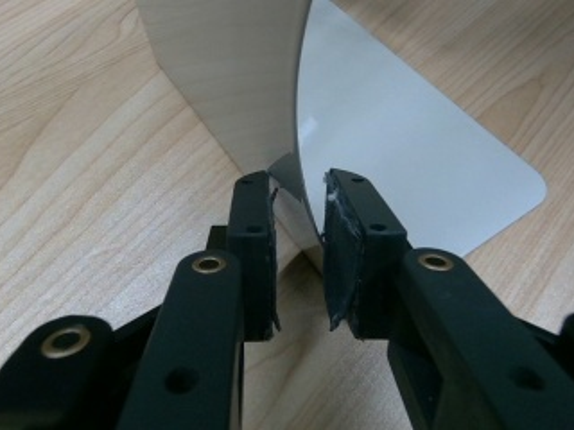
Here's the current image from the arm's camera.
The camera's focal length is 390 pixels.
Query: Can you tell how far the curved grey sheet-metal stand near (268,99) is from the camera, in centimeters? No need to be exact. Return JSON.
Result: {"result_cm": 9}
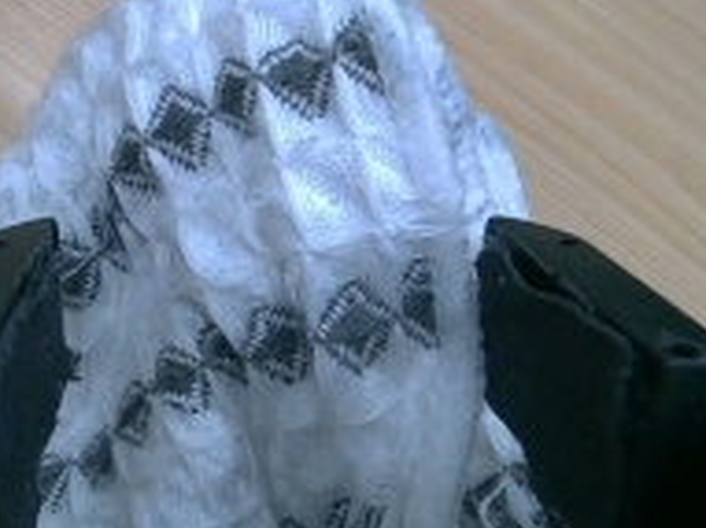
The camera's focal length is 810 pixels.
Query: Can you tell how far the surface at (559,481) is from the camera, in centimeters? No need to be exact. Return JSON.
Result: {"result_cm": 9}
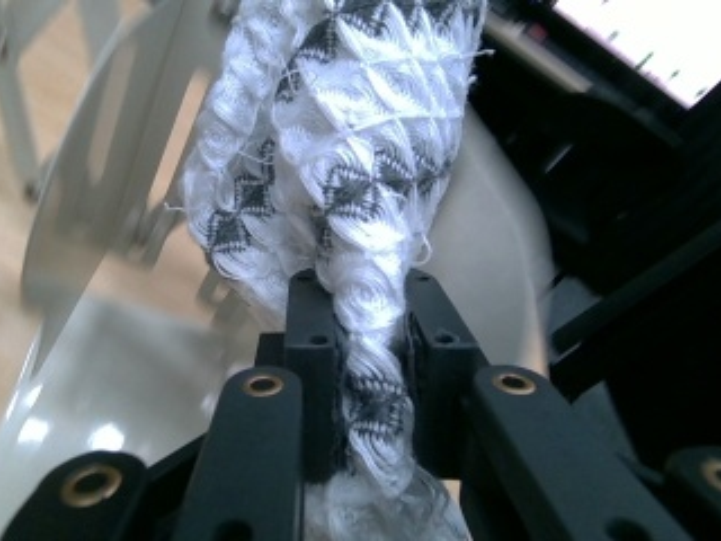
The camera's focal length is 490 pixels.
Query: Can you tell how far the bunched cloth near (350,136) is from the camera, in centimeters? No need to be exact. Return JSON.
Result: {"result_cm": 9}
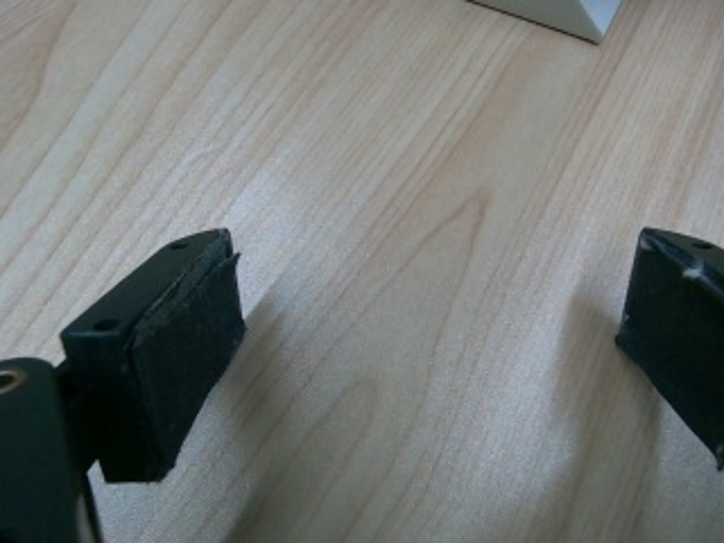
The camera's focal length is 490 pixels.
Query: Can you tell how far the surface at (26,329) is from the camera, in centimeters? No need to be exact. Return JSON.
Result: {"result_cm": 11}
